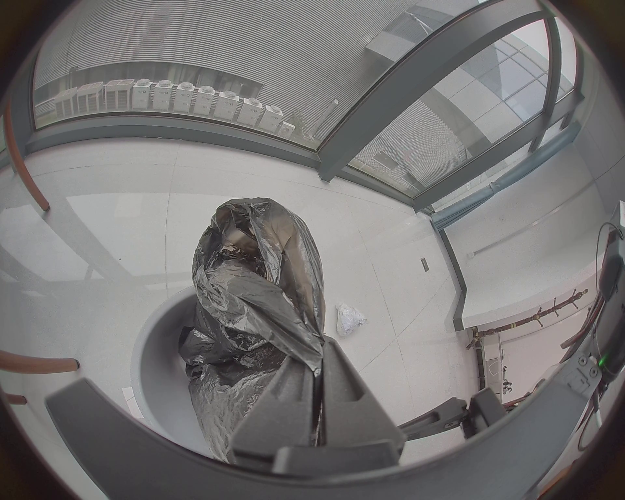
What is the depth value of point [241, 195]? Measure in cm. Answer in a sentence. Measured from the camera, point [241, 195] is 51.6 centimeters away.
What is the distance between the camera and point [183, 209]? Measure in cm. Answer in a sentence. Relative to the camera, point [183, 209] sits at a depth of 38.7 centimeters.
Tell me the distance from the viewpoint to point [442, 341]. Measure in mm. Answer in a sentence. From the lens, point [442, 341] is about 1021 millimeters away.
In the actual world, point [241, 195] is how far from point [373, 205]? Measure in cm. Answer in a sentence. A straight line from point [241, 195] to point [373, 205] would be 84.3 centimeters long.
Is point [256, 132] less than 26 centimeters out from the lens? No
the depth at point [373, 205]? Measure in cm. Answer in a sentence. The depth of point [373, 205] is 106.1 centimeters.
